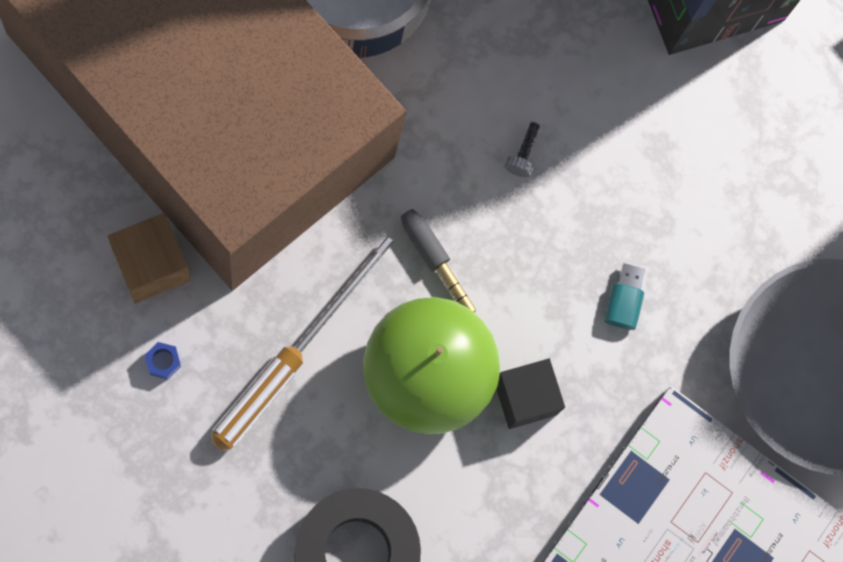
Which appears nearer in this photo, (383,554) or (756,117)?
(383,554)

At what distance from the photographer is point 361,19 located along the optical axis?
87.4cm

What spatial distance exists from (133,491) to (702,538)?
28.2 cm

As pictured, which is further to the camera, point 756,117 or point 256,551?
point 756,117

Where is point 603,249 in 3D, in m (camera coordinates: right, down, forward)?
(0.095, -0.016, 0.894)

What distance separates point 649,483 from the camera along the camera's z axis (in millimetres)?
851

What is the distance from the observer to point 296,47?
0.823 meters

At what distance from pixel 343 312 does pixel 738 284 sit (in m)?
0.207

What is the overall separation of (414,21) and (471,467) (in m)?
0.231

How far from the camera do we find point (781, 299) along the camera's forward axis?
88.3 centimetres

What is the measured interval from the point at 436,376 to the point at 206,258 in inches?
5.50

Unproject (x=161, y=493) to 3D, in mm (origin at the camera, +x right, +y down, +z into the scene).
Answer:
(-128, 105, 844)

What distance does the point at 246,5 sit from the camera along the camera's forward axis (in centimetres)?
82.6

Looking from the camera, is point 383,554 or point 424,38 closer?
point 383,554

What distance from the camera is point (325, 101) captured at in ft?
2.685

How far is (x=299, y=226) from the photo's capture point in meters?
0.860

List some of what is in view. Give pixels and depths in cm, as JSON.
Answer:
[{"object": "cube", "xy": [529, 393], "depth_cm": 84.6}]

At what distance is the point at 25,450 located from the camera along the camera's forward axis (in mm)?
843
